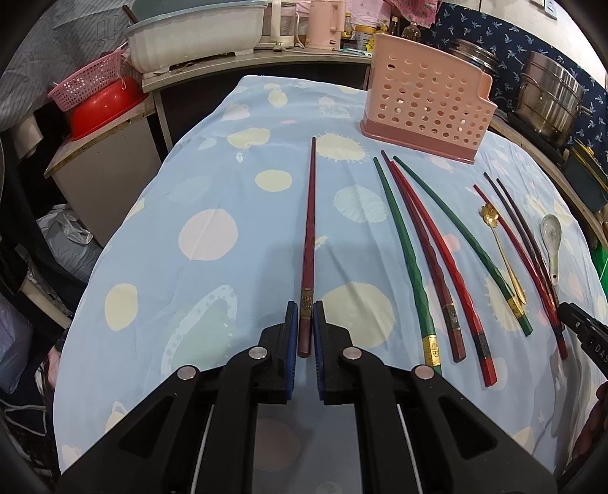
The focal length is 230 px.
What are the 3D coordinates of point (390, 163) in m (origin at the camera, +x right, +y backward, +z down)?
(0.097, -0.239, -0.093)

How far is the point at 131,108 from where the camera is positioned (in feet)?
1.456

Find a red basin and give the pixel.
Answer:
(102, 110)

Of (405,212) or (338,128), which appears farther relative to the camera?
(338,128)

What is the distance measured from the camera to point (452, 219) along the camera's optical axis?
0.627ft

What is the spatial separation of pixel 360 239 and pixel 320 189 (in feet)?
0.207

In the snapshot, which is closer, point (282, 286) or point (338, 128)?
point (282, 286)

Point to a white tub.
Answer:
[193, 34]

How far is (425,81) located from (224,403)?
0.330m

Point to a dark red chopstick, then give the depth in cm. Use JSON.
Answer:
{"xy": [310, 227], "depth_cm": 17.3}

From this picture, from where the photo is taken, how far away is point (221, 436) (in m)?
0.040

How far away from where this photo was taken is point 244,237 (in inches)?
6.42

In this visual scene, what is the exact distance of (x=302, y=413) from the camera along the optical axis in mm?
96

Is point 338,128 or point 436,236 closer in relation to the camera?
point 436,236

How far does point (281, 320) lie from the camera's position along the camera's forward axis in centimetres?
12.8

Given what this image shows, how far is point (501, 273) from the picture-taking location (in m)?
0.157

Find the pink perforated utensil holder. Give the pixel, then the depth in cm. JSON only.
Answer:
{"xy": [425, 110], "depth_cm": 23.2}

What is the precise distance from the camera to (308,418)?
0.095 meters

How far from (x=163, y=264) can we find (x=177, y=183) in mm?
97

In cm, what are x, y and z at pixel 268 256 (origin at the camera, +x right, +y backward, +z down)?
(-2.4, -15.5, 0.6)

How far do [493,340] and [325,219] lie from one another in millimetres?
164
